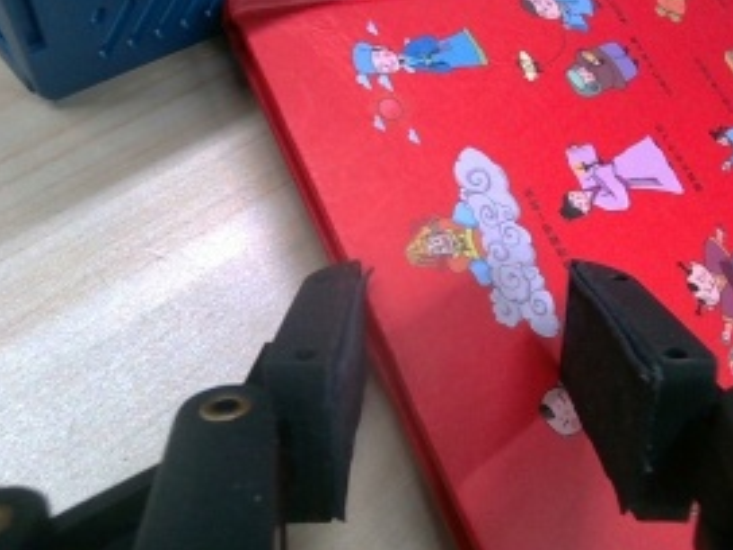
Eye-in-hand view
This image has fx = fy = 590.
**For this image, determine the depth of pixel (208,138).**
13.4 centimeters

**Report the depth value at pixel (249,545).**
5.0 centimeters

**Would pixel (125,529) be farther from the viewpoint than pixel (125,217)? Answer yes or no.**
no

